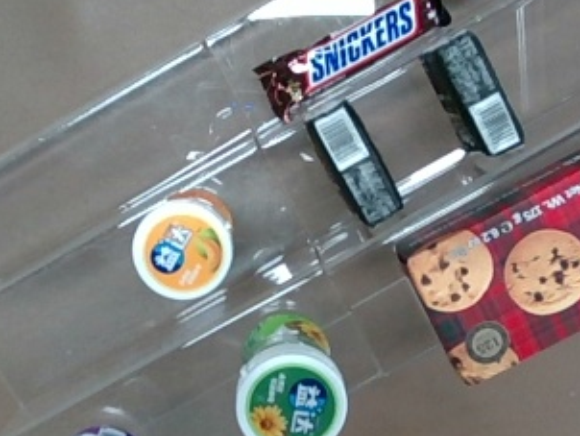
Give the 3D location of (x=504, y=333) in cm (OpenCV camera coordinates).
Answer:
(11.8, 6.4, 41.7)

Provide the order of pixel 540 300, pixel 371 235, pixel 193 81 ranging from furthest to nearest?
pixel 193 81 → pixel 371 235 → pixel 540 300

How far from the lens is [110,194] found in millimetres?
573

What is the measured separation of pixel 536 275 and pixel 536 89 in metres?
0.209

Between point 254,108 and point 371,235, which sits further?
point 254,108

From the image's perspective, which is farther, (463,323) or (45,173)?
(45,173)

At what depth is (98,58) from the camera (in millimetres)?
564

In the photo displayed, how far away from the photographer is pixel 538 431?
0.608 meters

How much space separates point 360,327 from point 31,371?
0.261 meters

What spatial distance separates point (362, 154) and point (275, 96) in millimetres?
82

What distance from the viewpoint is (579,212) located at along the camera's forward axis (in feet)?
1.325

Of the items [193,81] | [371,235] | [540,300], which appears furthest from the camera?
[193,81]

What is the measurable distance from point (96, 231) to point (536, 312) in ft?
1.060

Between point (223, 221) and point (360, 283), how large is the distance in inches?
6.85

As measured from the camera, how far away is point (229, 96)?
0.564 m

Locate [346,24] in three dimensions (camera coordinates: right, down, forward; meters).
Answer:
(0.041, -0.141, 0.559)

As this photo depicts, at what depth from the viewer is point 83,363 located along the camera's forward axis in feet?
1.916

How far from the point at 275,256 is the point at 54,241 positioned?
167 mm

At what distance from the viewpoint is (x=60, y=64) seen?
564 mm

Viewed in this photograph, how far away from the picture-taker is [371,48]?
47.2 cm

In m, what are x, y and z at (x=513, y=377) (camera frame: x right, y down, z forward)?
(0.178, 0.127, 0.602)

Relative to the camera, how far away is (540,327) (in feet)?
1.367

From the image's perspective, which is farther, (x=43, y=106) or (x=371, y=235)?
(x=43, y=106)
